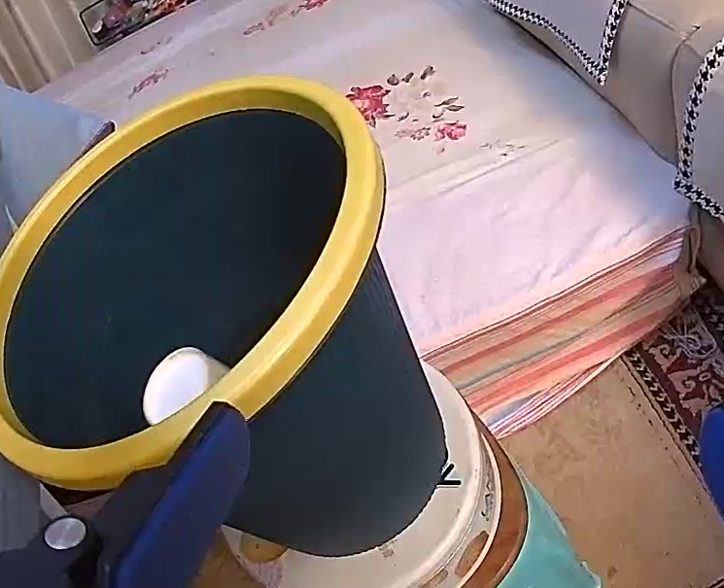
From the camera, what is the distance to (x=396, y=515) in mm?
370

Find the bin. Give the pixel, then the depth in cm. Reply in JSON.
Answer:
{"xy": [323, 440], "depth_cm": 26.1}

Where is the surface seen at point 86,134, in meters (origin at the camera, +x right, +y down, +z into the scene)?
(-0.255, -0.136, 0.487)

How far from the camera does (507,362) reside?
798 millimetres

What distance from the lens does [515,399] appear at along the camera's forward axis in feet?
2.819

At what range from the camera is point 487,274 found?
79.2cm

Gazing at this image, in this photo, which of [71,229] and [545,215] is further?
[545,215]

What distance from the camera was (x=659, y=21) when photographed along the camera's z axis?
2.110ft

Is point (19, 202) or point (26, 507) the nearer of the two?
point (26, 507)

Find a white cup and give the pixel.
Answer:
(183,380)

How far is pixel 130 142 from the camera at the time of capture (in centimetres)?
34.1

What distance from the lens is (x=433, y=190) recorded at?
930 millimetres

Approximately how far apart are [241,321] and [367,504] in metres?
0.170

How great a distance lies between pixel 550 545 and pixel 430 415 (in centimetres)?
24.4

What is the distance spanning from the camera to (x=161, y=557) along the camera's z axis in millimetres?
80

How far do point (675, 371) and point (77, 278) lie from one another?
80.4 cm

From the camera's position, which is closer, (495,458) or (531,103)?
(495,458)

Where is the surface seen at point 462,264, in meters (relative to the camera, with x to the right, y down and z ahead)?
(0.138, -0.040, 0.816)

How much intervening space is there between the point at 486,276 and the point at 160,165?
530 mm
